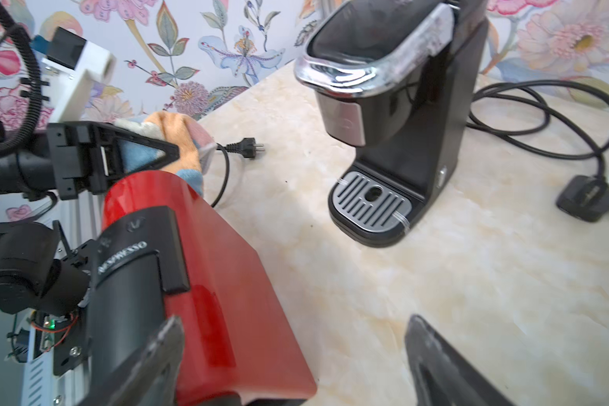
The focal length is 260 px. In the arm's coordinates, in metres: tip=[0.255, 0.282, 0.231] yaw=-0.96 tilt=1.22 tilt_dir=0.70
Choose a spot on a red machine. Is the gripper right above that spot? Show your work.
Red machine: at (179, 265)
Where the gripper would land: (349, 402)
Error right in the picture ≈ -0.085 m
Error up in the picture ≈ 0.051 m
Picture right, in the arm's axes = (cos(yaw), sin(yaw)) = (cos(-0.96), sin(-0.96)) = (0.574, -0.819)
Picture up, in the arm's axes = (-sin(yaw), cos(yaw)) = (0.819, 0.574)
Move = error right × picture right + error up × picture up = -0.085 × (0.574, -0.819) + 0.051 × (0.819, 0.574) = (-0.007, 0.099) m
Goal = tip + move = (0.255, 0.282) + (-0.007, 0.099) = (0.248, 0.381) m
Length of the move = √((-0.007)² + 0.099²) = 0.099 m
Lined up (within 0.02 m)? 0.099 ≥ 0.02, so no
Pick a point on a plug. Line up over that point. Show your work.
Plug: at (246, 147)
Where the gripper would land: (349, 402)
Error right in the picture ≈ -0.141 m
Error up in the picture ≈ 0.356 m
Picture right, in the arm's axes = (cos(yaw), sin(yaw)) = (cos(-0.96), sin(-0.96)) = (0.574, -0.819)
Picture up, in the arm's axes = (-sin(yaw), cos(yaw)) = (0.819, 0.574)
Move = error right × picture right + error up × picture up = -0.141 × (0.574, -0.819) + 0.356 × (0.819, 0.574) = (0.211, 0.320) m
Goal = tip + move = (0.255, 0.282) + (0.211, 0.320) = (0.466, 0.602) m
Length of the move = √(0.211² + 0.320²) = 0.383 m
Lined up already (within 0.02 m)? 0.383 ≥ 0.02, so no
